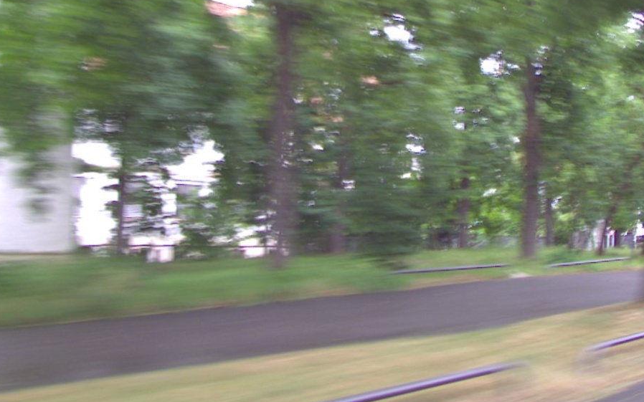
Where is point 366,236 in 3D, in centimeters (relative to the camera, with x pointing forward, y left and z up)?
(1357, -86, -67)

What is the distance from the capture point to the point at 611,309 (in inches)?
342

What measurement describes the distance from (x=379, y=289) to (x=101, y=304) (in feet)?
14.7

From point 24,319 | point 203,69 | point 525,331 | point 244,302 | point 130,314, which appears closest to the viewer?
point 525,331

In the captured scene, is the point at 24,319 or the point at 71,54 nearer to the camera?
the point at 24,319

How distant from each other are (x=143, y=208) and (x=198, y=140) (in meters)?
6.46

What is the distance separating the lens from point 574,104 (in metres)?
18.2

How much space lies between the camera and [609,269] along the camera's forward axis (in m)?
15.8

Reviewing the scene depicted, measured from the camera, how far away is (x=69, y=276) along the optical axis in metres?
8.93

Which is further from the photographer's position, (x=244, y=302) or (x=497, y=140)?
(x=497, y=140)

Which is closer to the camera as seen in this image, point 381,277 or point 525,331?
point 525,331

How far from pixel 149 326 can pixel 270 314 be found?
1.53 meters

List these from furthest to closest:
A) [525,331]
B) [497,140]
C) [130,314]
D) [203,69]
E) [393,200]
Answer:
1. [497,140]
2. [203,69]
3. [393,200]
4. [130,314]
5. [525,331]

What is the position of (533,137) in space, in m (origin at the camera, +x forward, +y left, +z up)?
(18.03, -5.36, 1.53)

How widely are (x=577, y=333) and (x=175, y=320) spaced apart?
4.42 meters

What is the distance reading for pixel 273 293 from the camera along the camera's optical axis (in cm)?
1030

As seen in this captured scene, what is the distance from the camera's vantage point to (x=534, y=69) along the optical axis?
18234mm

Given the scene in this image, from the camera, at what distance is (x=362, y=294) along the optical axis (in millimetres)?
10631

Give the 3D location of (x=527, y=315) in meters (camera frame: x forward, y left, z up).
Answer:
(8.73, -2.53, -1.36)

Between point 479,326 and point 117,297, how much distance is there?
4.40m

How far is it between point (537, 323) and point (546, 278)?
583 cm

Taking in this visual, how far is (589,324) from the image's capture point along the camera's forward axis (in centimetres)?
785

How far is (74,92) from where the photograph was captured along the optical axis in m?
10.9
